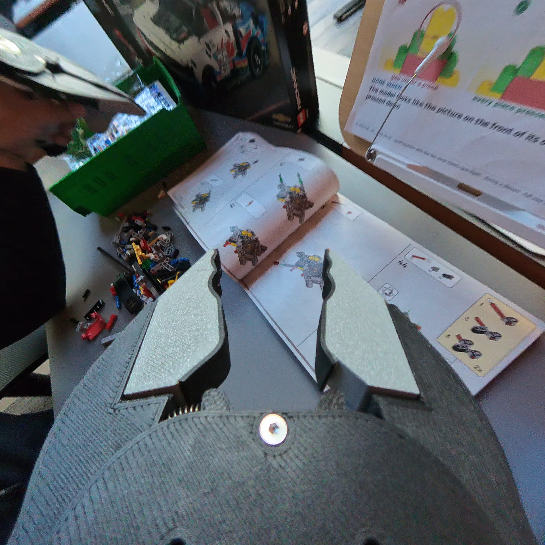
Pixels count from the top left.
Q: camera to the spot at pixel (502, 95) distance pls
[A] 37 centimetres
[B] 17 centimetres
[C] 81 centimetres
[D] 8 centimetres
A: [B]
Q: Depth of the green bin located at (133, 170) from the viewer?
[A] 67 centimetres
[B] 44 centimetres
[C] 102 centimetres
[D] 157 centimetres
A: [B]
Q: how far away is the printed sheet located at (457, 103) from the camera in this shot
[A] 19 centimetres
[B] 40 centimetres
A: [A]
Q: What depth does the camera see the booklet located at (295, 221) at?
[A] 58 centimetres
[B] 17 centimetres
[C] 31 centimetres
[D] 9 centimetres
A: [C]
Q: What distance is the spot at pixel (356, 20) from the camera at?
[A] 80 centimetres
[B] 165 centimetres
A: [B]
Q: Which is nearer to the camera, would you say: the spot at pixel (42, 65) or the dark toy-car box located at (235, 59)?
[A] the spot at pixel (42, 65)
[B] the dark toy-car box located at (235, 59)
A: [A]
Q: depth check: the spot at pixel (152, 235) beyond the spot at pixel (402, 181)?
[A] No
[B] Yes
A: [B]
